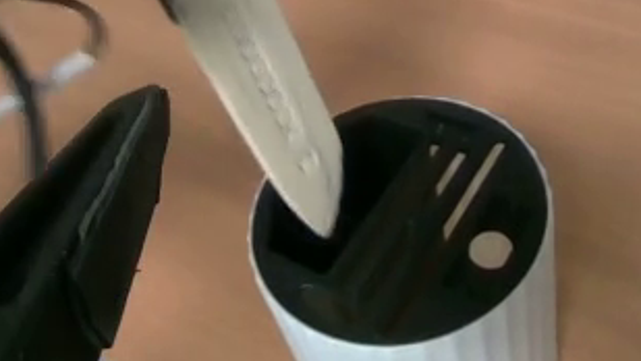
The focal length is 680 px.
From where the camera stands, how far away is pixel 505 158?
0.339 m

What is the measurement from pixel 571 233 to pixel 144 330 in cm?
35.5

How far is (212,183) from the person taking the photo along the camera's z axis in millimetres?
670

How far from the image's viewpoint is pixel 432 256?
1.050 ft

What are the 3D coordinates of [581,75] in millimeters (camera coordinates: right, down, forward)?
(259, -103, 647)

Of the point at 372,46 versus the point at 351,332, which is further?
the point at 372,46

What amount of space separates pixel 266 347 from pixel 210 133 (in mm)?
255

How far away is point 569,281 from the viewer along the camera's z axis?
512 mm

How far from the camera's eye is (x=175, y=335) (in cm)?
56.8

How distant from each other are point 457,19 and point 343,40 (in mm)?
132

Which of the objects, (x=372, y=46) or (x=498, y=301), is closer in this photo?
(x=498, y=301)

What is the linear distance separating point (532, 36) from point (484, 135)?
407 millimetres

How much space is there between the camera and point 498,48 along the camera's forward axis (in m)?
0.705

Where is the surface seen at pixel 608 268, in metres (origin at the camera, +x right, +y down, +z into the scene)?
(0.222, 0.068, 0.511)

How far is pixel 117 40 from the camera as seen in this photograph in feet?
2.853

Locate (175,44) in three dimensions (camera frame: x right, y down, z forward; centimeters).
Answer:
(-17.6, -16.7, 83.6)

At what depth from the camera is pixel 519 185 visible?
329mm

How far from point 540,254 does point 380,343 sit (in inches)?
3.25

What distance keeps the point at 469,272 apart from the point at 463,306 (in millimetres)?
17

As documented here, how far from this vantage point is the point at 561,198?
0.559 meters
